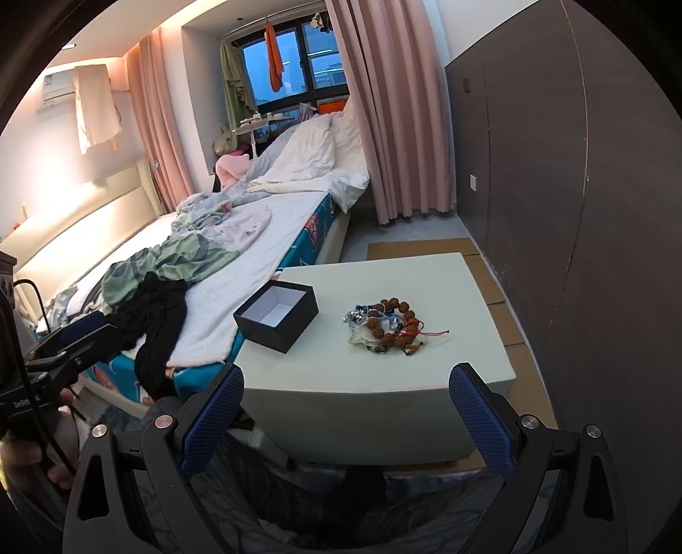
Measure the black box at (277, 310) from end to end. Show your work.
Actual size ≈ 13.6 cm
Opposite edges: (253, 341), (298, 284)
Apparent size = √((298 − 253)² + (341 − 284)²) = 73 px
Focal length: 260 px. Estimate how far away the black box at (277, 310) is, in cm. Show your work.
Distance from the camera = focal length × actual size / apparent size = 260 × 13.6 / 73 = 48.4 cm
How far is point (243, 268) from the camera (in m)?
0.712
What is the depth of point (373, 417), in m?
0.369
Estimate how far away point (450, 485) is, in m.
0.511
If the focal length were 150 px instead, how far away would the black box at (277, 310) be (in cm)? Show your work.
Distance from the camera = focal length × actual size / apparent size = 150 × 13.6 / 73 = 27.9 cm
